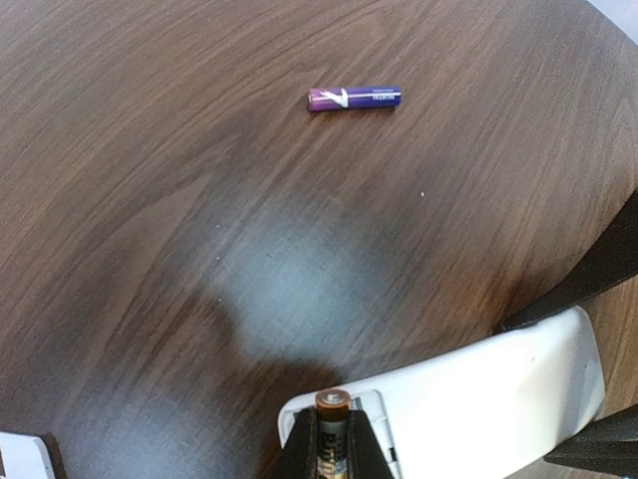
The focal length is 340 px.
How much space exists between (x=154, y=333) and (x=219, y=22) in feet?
0.562

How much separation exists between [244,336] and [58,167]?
12.4 cm

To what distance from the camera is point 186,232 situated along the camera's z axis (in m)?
0.126

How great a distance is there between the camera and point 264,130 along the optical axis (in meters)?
0.143

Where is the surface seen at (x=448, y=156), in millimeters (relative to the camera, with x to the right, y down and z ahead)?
(60, -39, 147)

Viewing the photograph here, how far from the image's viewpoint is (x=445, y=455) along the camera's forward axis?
0.090 m

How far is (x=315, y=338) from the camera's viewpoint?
0.384 ft

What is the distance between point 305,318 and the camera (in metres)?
0.119

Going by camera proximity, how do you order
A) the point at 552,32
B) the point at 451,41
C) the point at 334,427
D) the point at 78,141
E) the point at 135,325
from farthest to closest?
the point at 552,32
the point at 451,41
the point at 78,141
the point at 135,325
the point at 334,427

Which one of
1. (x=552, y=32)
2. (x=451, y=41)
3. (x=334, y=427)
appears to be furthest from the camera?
(x=552, y=32)

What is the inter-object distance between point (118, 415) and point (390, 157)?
0.154 m

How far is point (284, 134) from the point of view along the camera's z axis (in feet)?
0.468

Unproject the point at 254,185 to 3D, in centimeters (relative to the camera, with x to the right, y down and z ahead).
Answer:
(-2.6, -2.2, 13.4)

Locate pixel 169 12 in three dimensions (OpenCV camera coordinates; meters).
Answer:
(-0.097, -0.145, 0.169)

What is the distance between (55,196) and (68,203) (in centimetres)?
1.0

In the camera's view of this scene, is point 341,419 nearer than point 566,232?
Yes

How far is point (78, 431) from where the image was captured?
0.096 m

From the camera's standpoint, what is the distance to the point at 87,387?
103mm

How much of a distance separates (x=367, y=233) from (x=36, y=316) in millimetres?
147

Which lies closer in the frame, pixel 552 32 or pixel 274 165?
pixel 274 165

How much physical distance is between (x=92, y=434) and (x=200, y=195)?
0.107 metres

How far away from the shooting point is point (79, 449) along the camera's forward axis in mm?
93

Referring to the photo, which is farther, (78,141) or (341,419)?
(78,141)
